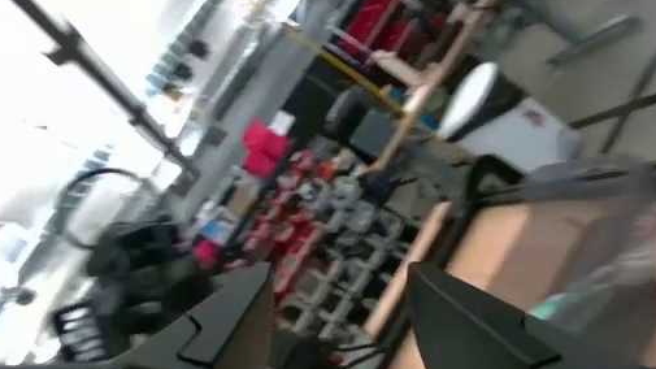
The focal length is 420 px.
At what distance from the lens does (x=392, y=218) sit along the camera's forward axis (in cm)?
239.8

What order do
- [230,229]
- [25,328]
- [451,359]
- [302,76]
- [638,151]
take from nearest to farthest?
[451,359] → [638,151] → [230,229] → [25,328] → [302,76]

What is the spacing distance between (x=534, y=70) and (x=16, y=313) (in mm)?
5114

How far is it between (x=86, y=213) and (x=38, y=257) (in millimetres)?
618

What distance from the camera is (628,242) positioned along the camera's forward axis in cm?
38.9

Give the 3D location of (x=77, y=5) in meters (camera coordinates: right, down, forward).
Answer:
(-1.832, -1.304, 2.982)

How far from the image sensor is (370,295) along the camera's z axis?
2304mm

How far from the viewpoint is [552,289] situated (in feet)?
1.444

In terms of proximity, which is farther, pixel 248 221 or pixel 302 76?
pixel 302 76

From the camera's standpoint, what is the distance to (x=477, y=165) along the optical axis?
714 mm

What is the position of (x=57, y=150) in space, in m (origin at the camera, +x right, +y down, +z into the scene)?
(-2.390, -0.306, 3.542)

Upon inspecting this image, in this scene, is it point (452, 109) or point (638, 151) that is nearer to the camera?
point (638, 151)

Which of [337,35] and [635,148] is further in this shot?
[337,35]

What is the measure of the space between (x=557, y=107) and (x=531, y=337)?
9.970 feet

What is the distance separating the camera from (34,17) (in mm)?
1772

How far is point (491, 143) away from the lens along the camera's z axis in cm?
215.0

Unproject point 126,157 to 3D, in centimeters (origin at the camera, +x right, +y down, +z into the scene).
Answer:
(-201.0, -26.5, 405.5)

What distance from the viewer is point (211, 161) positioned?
489.6cm

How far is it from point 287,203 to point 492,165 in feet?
5.511

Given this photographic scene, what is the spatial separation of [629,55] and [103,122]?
3.901 m

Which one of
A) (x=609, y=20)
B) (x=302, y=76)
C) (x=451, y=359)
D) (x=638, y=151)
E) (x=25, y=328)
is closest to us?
(x=451, y=359)

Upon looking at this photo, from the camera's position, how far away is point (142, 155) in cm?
416.3

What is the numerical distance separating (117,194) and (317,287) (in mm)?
2818
